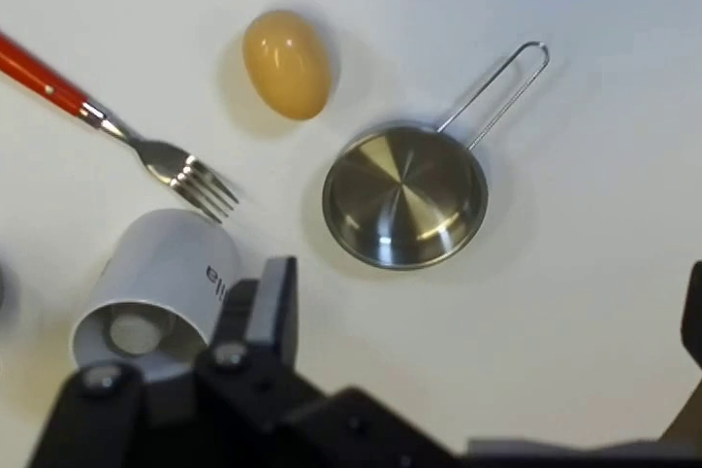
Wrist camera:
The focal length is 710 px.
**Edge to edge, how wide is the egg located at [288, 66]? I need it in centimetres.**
4.4 cm

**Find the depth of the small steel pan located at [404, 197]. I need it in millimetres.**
427 mm

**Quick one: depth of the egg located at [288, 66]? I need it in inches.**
14.8 in

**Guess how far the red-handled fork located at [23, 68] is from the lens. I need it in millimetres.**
405 mm

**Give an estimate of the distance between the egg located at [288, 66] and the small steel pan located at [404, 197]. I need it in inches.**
4.2 in

